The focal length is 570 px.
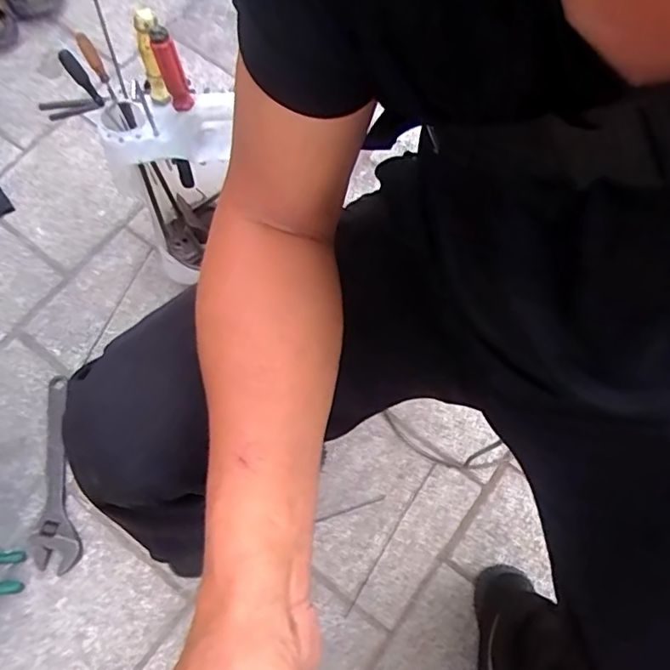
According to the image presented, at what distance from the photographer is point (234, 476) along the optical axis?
12.09 inches

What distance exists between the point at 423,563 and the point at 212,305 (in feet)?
2.061

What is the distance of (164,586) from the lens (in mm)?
823

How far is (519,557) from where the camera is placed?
84.7cm

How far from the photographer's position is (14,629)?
78.4cm

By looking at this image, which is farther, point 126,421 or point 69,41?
point 69,41

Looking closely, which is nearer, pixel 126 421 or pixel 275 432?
pixel 275 432

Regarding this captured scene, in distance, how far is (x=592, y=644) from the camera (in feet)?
1.334

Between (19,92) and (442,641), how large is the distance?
3.984 ft

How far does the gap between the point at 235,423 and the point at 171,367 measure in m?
0.093

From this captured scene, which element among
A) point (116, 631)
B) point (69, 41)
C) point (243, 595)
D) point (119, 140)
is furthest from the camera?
point (69, 41)

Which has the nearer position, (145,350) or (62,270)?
(145,350)

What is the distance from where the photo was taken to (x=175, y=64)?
61.4 cm

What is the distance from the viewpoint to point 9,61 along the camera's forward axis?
1111mm

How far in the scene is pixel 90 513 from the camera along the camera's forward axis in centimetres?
84.8

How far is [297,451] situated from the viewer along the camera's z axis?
12.90 inches

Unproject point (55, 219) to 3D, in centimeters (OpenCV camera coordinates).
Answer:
(-48.9, -20.2, 99.4)

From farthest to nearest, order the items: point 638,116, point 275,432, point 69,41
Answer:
1. point 69,41
2. point 275,432
3. point 638,116

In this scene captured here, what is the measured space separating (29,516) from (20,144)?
66.0 cm

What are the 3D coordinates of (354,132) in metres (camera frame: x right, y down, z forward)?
(0.011, -0.119, 0.333)

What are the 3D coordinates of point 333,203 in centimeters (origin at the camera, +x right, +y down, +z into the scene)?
(-0.1, -8.8, 38.2)

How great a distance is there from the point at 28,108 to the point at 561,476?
1.119m

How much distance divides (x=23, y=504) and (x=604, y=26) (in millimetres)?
924
